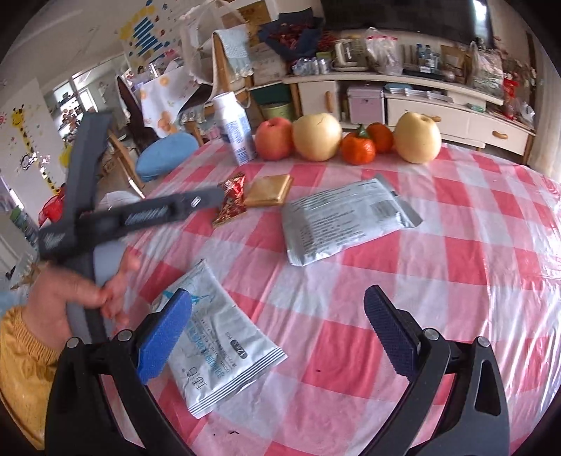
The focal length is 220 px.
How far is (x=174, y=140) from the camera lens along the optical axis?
2.275 ft

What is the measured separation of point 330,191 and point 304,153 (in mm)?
108

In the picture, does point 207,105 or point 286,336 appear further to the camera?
point 207,105

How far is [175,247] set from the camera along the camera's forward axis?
0.27 meters

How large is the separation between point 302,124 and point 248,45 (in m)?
1.38

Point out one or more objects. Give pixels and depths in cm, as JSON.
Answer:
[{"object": "big grey pouch", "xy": [343, 218], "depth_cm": 20.6}, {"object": "table", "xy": [403, 281], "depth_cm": 16.6}]

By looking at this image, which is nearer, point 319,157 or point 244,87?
point 319,157

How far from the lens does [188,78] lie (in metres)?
1.05

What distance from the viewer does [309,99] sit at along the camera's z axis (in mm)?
1172

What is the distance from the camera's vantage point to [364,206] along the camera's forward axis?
207 mm

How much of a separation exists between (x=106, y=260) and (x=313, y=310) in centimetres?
18.2

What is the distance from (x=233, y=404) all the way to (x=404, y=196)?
286 millimetres

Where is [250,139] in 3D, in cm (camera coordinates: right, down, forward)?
(-4.7, -16.0, 36.0)

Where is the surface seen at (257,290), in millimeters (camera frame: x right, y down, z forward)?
(-19, 59, 199)

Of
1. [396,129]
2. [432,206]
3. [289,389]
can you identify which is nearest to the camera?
[289,389]

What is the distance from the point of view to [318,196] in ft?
0.79

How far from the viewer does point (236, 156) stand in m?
0.37

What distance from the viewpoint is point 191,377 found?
0.14m
